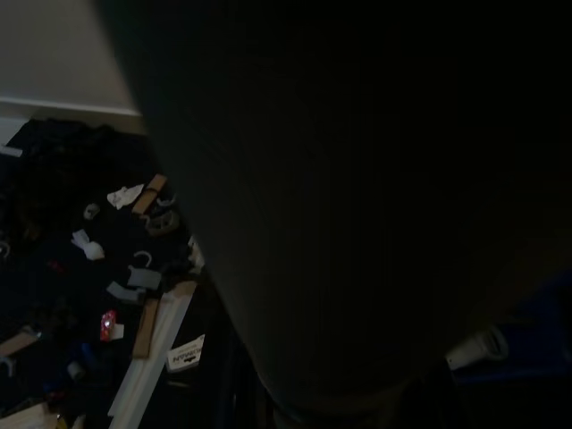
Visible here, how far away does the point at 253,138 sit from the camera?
3.9 centimetres

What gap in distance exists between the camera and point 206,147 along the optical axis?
0.133 ft

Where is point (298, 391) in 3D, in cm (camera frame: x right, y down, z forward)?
(0.2, 3.0, 6.0)

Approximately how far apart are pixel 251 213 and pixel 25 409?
94.8 cm

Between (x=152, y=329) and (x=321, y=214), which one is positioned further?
(x=152, y=329)

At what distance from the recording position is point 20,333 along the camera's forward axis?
2.782 feet

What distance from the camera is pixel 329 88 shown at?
1.42 inches

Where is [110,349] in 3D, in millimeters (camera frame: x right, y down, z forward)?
(-393, 306, 797)

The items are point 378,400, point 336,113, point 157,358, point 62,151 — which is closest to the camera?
point 336,113

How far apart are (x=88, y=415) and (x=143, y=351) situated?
0.156 metres

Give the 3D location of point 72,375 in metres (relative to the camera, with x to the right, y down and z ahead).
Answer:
(-0.457, 0.349, 0.762)

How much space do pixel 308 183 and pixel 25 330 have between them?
41.64 inches

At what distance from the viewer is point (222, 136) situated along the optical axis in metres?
0.039

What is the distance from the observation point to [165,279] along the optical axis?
841mm

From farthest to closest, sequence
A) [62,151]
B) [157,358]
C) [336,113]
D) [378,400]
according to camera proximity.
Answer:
1. [62,151]
2. [157,358]
3. [378,400]
4. [336,113]

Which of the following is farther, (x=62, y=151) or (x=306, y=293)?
(x=62, y=151)

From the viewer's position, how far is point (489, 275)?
4.4 centimetres

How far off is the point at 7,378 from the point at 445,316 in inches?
41.58

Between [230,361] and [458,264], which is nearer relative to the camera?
[458,264]

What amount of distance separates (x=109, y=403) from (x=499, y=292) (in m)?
0.886

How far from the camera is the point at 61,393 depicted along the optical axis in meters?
0.759

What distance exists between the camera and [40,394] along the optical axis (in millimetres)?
770
